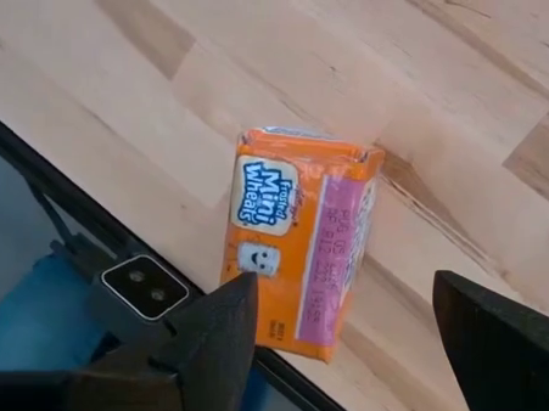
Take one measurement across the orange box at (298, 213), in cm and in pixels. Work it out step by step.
Physical span ≈ 7.0 cm
Edge pixels: (271, 347), (314, 134)
Apparent span = √((314 - 271)² + (347 - 134)²) = 217 px
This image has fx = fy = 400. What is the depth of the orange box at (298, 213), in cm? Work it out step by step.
Depth = focal length · physical span / apparent span = 400 · 7.0 / 217 = 12.9 cm
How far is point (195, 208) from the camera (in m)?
0.265
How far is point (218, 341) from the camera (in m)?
0.074
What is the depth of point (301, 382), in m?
0.272
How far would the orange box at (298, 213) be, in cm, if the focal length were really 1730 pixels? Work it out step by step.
Depth = focal length · physical span / apparent span = 1730 · 7.0 / 217 = 55.8 cm
